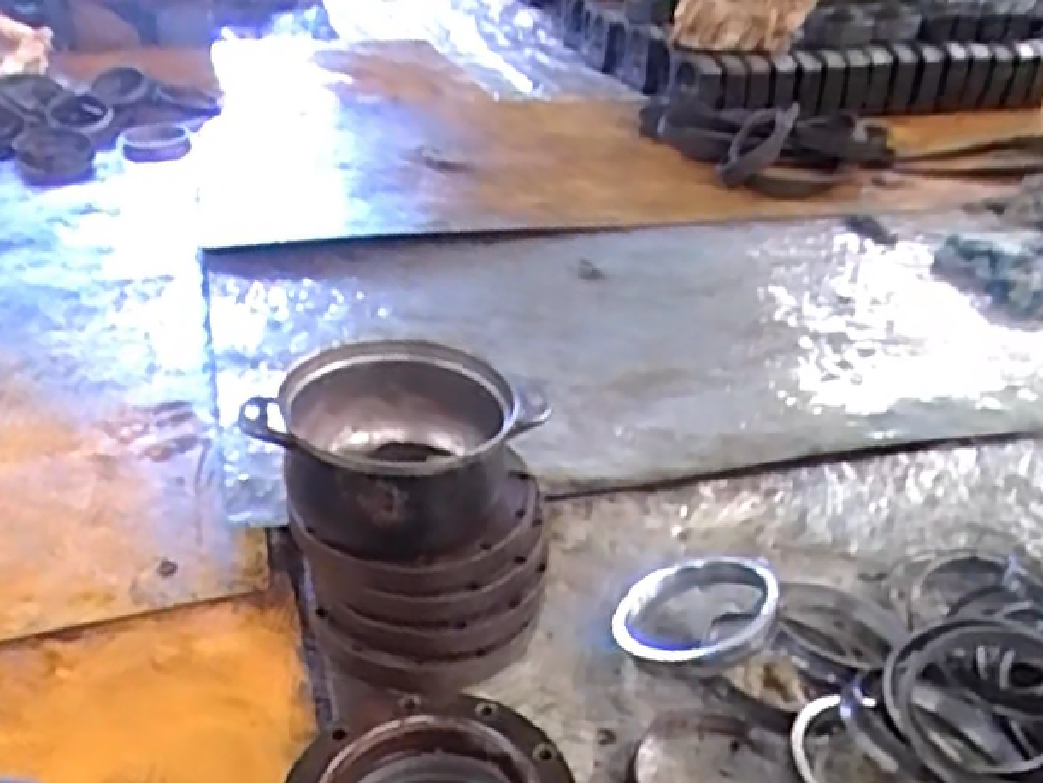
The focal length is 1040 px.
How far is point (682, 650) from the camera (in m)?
1.080
